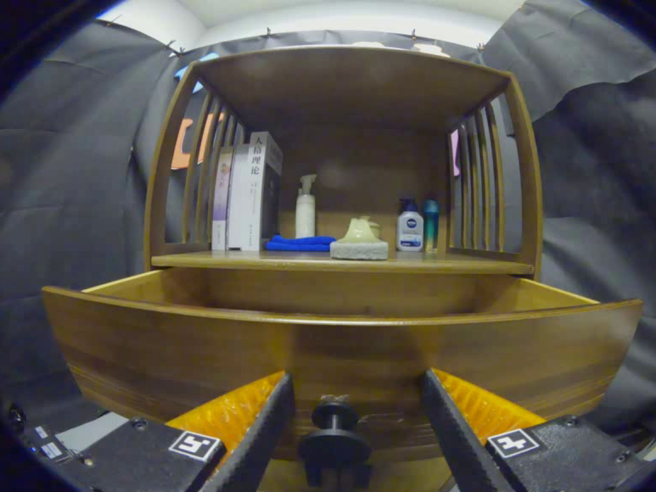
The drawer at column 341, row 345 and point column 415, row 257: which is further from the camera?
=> point column 415, row 257
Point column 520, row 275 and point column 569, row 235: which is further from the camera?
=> point column 569, row 235
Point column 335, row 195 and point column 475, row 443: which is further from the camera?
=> point column 335, row 195
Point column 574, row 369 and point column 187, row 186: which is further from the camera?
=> point column 187, row 186
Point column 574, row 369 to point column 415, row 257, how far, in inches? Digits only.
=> 11.8
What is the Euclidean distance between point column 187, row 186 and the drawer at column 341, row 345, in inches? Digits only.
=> 16.4
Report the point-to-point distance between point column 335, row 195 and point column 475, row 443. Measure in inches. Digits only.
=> 24.7
